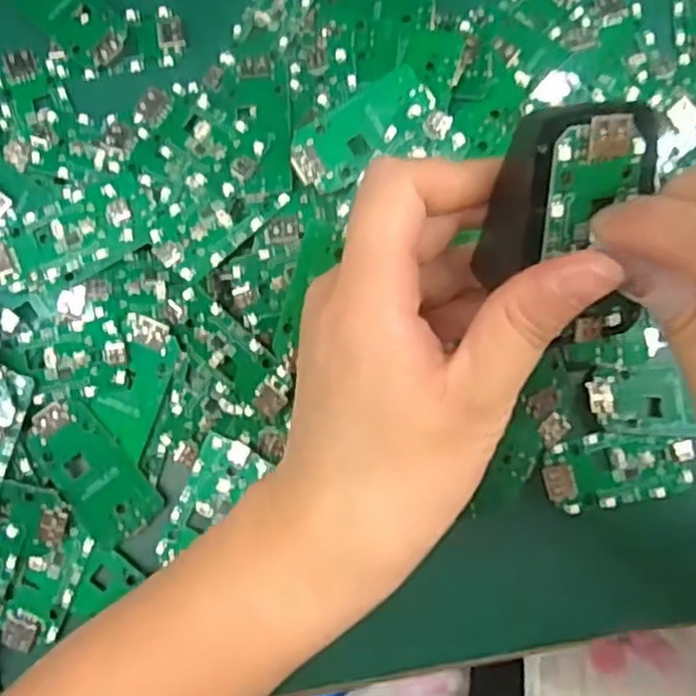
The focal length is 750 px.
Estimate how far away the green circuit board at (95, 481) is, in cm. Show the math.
Opposite edges: (40, 409), (145, 528)
Physical size ~ 6.7 cm
Size in the image = sqrt((145 - 40)**2 + (528 - 409)**2) = 159 px
Depth = focal length * physical size / size in the image = 750 * 6.7 / 159 = 31.6 cm
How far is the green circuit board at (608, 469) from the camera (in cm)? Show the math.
Opposite edges: (541, 479), (695, 454)
Physical size ~ 6.6 cm
Size in the image = sqrt((695 - 541)**2 + (479 - 454)**2) = 156 px
Depth = focal length * physical size / size in the image = 750 * 6.6 / 156 = 31.7 cm
